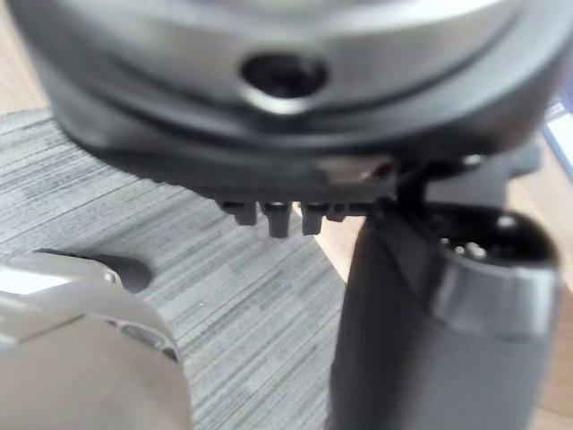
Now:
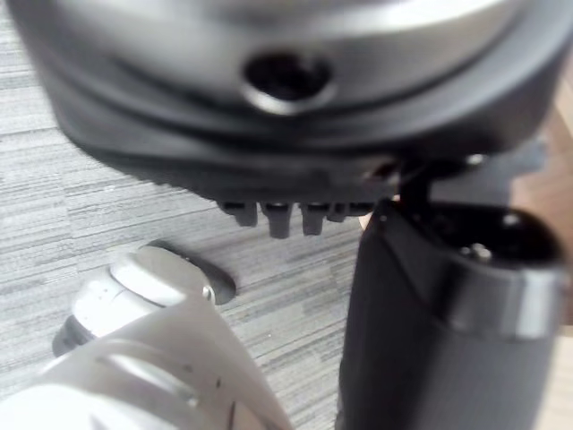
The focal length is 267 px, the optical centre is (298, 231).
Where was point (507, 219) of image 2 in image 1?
on the gripper
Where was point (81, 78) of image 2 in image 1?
moved
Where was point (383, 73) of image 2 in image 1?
moved
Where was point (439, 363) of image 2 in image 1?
moved
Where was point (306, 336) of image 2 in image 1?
[240, 293]
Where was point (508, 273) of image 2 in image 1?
moved
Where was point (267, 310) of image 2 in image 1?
[191, 281]
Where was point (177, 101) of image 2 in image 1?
moved
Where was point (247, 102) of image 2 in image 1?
moved
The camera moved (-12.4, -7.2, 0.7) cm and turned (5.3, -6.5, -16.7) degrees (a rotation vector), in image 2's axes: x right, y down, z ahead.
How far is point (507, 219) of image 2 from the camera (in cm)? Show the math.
Match in image 1: it moves with the camera, so can't triangulate
Depth by eye ≈ 4.7 cm
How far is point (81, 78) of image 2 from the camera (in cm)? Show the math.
Match in image 1: it moved, so can't triangulate
Depth by eye ≈ 4.1 cm
